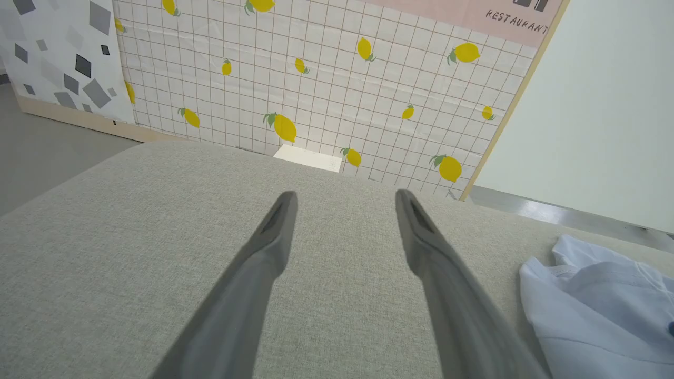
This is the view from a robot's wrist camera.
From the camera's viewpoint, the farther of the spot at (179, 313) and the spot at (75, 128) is the spot at (75, 128).
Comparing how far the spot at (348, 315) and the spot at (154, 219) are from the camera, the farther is the spot at (154, 219).
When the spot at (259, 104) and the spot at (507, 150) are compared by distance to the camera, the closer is the spot at (259, 104).
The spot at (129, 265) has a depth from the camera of 204 mm.
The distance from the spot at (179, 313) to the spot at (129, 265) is 68 mm.
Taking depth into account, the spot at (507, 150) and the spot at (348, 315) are 1092 mm apart.
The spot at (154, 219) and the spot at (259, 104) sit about 687 mm from each other.
